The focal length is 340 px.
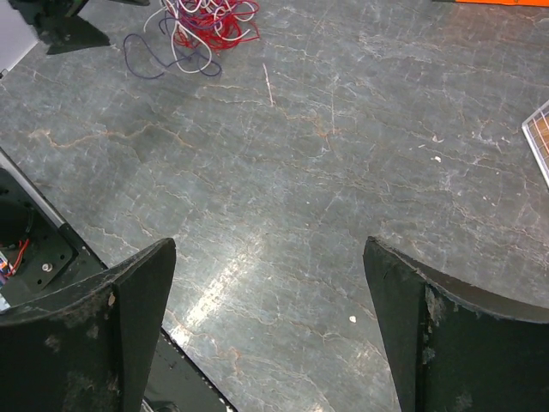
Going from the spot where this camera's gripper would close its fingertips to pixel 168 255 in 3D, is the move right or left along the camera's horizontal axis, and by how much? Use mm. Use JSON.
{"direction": "left", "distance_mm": 42}

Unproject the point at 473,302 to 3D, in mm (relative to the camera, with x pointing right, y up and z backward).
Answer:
(47, -22, -77)

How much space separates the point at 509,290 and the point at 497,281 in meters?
0.013

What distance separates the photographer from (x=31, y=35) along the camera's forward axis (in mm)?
545

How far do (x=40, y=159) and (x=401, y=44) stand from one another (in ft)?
1.700

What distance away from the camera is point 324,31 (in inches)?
17.74

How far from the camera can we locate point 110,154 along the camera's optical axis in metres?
0.455

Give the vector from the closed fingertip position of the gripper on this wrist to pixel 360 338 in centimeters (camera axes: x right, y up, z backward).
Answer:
(9.2, -11.7, -19.3)

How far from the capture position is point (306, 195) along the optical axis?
393mm

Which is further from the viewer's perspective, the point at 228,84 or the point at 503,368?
the point at 228,84

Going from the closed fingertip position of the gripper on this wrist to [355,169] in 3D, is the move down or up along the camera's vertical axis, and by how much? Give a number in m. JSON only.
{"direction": "up", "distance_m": 0.061}

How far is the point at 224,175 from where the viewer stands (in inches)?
16.46

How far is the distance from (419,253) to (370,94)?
201mm

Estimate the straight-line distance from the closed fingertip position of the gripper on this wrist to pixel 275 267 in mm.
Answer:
233

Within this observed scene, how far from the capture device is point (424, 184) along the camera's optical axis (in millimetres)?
374

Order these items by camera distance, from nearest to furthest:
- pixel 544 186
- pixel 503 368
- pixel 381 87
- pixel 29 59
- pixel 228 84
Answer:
pixel 503 368 < pixel 544 186 < pixel 381 87 < pixel 228 84 < pixel 29 59

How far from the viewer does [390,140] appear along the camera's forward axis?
394 millimetres

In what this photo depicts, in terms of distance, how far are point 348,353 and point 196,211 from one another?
0.770 ft

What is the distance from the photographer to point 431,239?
14.06 inches

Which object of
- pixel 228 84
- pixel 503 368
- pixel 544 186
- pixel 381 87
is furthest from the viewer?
pixel 228 84

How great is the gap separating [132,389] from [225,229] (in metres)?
0.296

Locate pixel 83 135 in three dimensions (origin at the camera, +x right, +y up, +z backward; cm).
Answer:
(-26.9, 10.1, -47.2)

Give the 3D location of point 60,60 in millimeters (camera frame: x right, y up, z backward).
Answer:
(-333, 229, -519)

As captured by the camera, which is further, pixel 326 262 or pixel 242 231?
pixel 242 231

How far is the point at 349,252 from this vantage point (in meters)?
0.368

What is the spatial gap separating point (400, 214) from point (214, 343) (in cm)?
24.8

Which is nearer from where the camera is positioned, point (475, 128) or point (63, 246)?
point (475, 128)
